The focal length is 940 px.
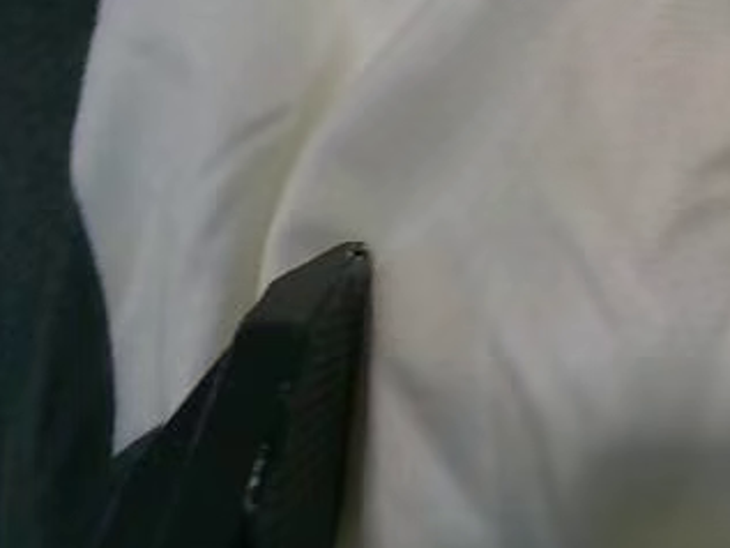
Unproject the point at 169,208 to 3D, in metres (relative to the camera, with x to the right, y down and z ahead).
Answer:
(-0.023, -0.008, 0.115)

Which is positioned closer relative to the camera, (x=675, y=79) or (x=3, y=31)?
(x=675, y=79)

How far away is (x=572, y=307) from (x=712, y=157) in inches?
0.77

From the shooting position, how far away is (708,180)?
0.08 m

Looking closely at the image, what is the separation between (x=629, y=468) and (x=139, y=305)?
6.6cm

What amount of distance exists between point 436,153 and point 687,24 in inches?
1.17

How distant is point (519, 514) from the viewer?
85 mm

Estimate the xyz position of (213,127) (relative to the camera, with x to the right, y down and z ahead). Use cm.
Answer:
(-1.8, -1.7, 11.1)

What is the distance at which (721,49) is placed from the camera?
3.42 inches

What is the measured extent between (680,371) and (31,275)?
0.285 feet

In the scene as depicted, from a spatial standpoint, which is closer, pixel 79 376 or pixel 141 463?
pixel 141 463

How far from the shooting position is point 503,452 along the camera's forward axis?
3.42 inches

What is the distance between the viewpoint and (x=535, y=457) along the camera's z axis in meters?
0.09

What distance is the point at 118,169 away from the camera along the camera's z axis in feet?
0.40

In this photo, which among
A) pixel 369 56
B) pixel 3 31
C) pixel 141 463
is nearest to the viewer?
pixel 141 463

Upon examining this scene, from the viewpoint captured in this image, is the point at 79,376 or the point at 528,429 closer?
the point at 528,429

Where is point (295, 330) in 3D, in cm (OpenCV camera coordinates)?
(-0.6, 0.5, 8.7)

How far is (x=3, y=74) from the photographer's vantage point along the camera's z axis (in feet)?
0.47

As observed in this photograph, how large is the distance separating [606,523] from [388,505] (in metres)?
0.02

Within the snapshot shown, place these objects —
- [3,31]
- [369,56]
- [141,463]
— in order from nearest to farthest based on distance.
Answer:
[141,463] < [369,56] < [3,31]

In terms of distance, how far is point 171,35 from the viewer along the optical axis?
123 mm

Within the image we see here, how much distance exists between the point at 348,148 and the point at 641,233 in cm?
3.6

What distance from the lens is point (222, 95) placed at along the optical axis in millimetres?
112
